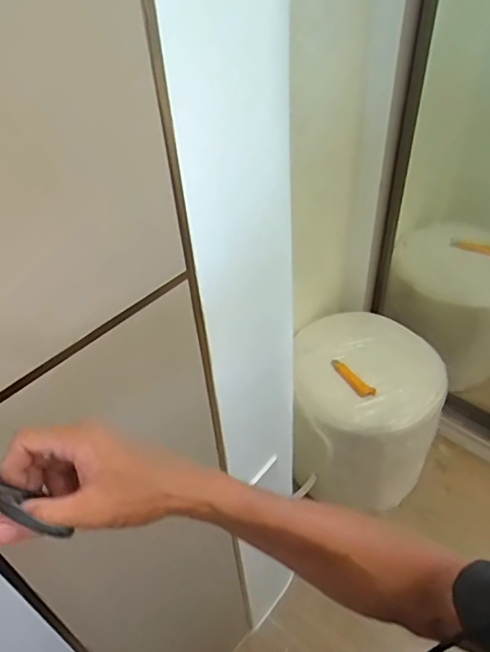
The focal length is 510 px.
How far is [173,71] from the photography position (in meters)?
0.656

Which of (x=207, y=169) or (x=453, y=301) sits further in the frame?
(x=453, y=301)

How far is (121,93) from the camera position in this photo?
1.363ft

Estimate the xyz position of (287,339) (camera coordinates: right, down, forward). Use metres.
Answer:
(0.073, 0.023, 0.891)

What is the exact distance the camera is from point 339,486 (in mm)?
1444

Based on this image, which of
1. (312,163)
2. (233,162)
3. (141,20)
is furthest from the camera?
(312,163)

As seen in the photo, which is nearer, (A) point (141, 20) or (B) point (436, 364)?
(A) point (141, 20)

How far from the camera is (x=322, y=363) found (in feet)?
4.680

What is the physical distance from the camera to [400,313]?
171.5 cm

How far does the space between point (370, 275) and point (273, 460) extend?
0.751 metres

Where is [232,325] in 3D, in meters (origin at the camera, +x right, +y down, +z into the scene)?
(-0.022, -0.001, 0.906)

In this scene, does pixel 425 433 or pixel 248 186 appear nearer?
pixel 248 186

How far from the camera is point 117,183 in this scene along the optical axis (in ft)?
1.537

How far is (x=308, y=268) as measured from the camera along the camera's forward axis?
149.5 cm

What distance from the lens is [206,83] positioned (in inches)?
25.21

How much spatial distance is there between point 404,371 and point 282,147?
2.954 ft

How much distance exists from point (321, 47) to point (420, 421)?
0.909 m

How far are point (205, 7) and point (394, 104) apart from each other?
0.665 meters

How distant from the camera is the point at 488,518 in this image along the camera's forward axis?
1.667 m

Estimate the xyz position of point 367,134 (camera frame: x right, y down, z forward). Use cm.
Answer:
(27.4, -42.9, 114.7)

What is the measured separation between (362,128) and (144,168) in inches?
32.43

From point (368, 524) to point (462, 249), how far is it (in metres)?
1.465

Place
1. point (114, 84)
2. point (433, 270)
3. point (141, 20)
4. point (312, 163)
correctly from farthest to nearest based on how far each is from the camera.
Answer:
1. point (433, 270)
2. point (312, 163)
3. point (114, 84)
4. point (141, 20)
